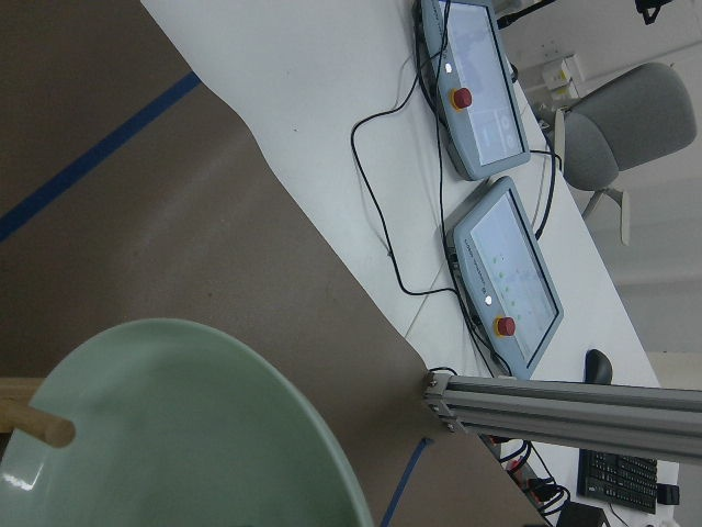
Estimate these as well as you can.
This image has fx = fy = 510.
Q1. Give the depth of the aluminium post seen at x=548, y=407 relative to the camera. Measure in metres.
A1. About 0.437 m from the camera.

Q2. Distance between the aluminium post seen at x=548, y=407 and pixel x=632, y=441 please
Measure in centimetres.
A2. About 6.7 cm apart.

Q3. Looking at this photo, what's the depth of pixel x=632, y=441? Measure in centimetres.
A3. The camera is 41.2 cm from pixel x=632, y=441.

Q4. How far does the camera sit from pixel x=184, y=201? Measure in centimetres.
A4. I'd say 37.0 cm.

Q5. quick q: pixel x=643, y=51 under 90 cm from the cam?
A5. No.

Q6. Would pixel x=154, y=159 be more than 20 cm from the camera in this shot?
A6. Yes.

